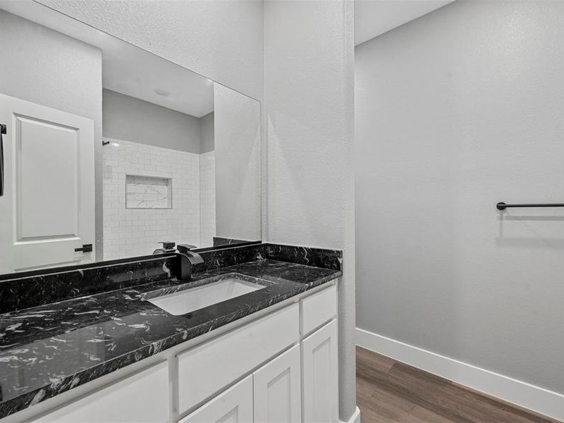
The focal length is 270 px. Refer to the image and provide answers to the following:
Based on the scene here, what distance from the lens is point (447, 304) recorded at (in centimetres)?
186

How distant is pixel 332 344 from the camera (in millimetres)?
1303

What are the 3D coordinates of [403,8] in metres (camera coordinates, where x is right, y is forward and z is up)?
(0.87, 1.87, 1.44)

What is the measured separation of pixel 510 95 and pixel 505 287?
120cm

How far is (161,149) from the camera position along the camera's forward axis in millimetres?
1280

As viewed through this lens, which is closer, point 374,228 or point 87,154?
point 87,154

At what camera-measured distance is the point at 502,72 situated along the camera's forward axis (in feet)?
5.34

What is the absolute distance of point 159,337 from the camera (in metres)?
0.67

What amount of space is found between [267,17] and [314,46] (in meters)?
0.50

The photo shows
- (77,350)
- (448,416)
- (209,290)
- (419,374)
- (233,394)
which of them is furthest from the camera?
(419,374)

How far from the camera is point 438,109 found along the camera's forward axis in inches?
74.2

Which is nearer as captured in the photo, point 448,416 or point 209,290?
point 209,290

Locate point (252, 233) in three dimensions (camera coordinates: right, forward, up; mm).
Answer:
(-181, 1699, -140)

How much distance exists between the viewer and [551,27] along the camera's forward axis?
4.82 ft

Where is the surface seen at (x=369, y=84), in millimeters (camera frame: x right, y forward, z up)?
(740, 2228, 1069)

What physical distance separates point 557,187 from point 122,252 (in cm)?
229

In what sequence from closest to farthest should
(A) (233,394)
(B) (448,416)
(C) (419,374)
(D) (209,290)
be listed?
(A) (233,394)
(D) (209,290)
(B) (448,416)
(C) (419,374)

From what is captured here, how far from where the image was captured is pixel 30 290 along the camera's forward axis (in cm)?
90

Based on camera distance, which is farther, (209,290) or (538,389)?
(538,389)

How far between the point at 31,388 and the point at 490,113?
7.68 feet

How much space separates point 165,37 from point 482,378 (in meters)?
2.70

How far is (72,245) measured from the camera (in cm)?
102

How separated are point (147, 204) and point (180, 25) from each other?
0.89 metres
